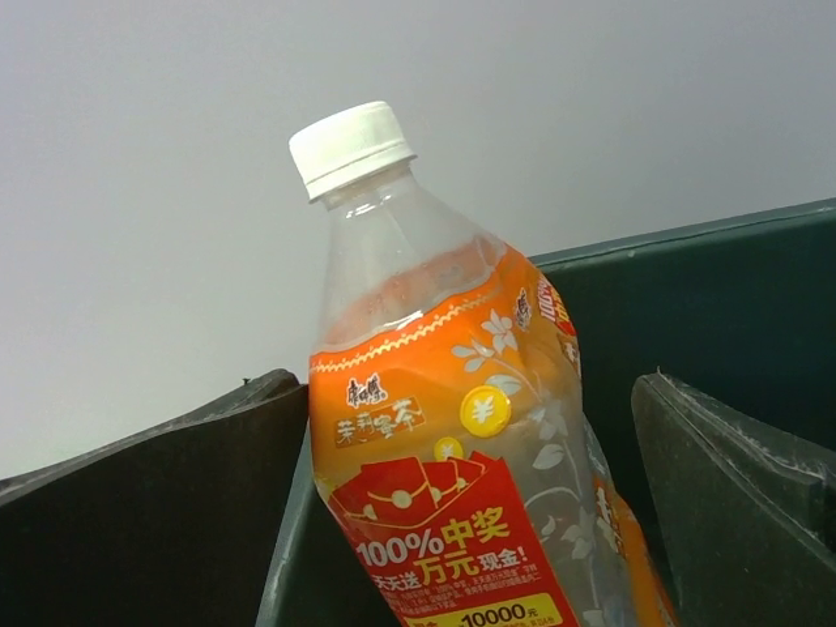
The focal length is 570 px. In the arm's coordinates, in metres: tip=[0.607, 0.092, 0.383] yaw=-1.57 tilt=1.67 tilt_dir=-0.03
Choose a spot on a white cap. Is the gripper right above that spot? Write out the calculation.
White cap: pixel (352, 144)
Spot straight below the gripper: (469, 382)
Error right in the image ≈ -0.006 m
Error up in the image ≈ 0.016 m
Image right, in the arm's axes = (cos(yaw), sin(yaw)) = (cos(-1.57), sin(-1.57)) = (0.001, -1.000)
Image up, in the arm's axes = (-sin(yaw), cos(yaw)) = (1.000, 0.001)
Move = error right * image right + error up * image up = -0.006 * (0.001, -1.000) + 0.016 * (1.000, 0.001) = (0.016, 0.006) m
Target = tip + move = (0.607, 0.092) + (0.016, 0.006) = (0.623, 0.098) m
Length of the move = sqrt(0.016^2 + 0.006^2) = 0.017 m
Lined up (within 0.02 m)? 0.017 < 0.02, so yes
